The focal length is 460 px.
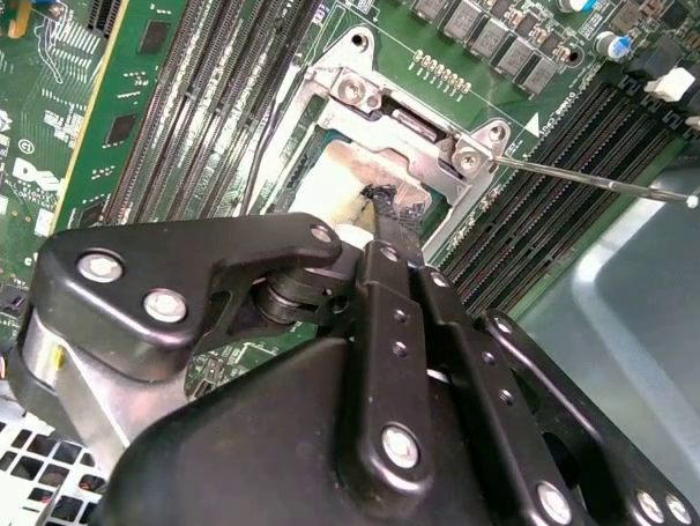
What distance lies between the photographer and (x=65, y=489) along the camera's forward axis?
23.2cm

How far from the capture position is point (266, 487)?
57mm

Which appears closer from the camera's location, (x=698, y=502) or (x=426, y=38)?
(x=698, y=502)

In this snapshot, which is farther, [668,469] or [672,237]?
[672,237]

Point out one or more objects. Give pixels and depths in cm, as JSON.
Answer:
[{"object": "cpu cover", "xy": [438, 172], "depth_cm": 15.7}]

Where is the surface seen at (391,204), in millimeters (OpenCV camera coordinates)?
(14, -20, 159)

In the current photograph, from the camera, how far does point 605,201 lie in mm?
168

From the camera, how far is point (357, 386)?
72 mm

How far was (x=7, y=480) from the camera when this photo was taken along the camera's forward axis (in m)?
0.223

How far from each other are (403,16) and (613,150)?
0.286 feet

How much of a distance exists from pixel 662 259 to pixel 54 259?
0.177 m

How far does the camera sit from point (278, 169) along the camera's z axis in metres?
0.161

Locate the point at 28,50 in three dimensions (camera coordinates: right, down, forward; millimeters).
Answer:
(-101, -67, 141)

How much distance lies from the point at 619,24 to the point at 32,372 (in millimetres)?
176

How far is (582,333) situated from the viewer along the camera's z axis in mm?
170

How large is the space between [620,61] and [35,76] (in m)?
0.186

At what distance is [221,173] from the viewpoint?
0.161m
